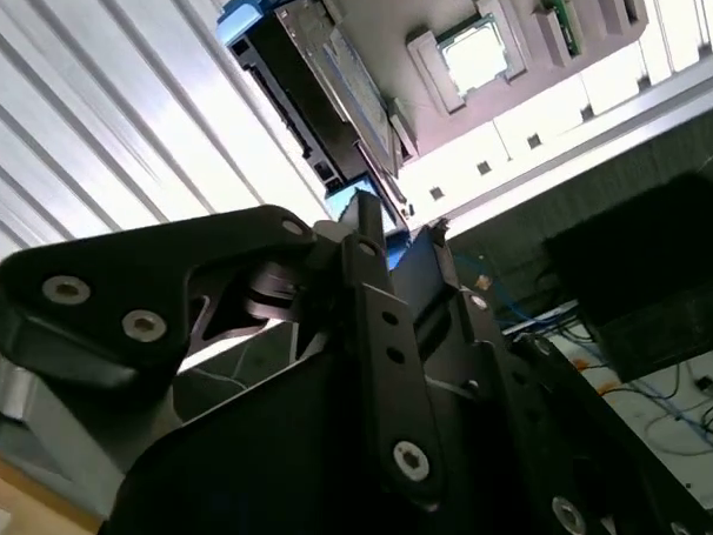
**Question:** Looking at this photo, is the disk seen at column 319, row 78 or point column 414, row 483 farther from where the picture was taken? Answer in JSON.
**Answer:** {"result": "disk seen at column 319, row 78"}

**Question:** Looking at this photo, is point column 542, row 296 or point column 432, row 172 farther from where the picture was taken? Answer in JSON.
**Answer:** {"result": "point column 542, row 296"}

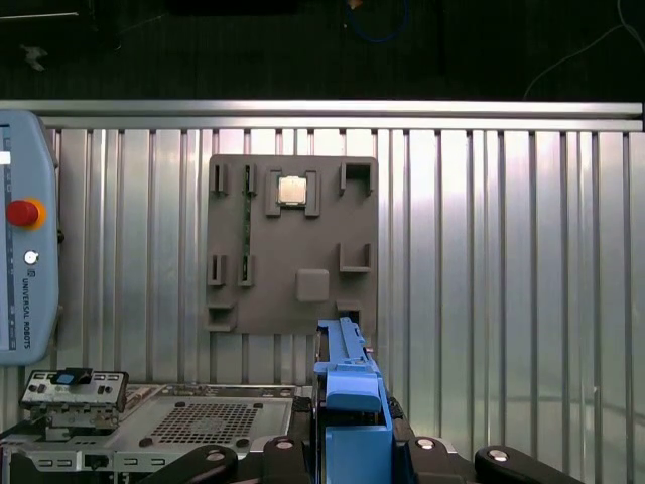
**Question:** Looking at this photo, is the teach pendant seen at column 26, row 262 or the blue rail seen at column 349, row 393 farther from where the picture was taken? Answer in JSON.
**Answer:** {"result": "teach pendant"}

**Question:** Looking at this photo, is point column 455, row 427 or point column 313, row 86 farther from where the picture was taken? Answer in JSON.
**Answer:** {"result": "point column 313, row 86"}

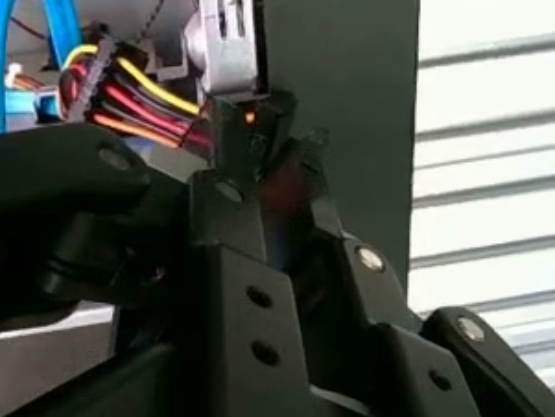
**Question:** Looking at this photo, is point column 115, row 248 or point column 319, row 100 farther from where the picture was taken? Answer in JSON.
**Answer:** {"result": "point column 319, row 100"}

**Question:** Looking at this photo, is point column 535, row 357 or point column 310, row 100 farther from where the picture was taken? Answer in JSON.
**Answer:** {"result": "point column 535, row 357"}

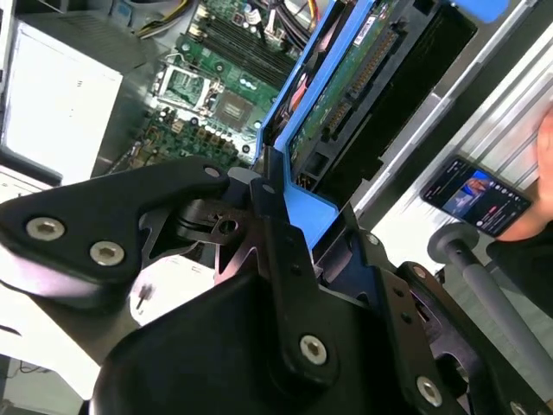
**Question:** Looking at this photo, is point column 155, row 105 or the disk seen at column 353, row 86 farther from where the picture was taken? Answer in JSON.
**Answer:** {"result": "point column 155, row 105"}

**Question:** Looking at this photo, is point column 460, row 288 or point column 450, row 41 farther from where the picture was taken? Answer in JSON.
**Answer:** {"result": "point column 460, row 288"}

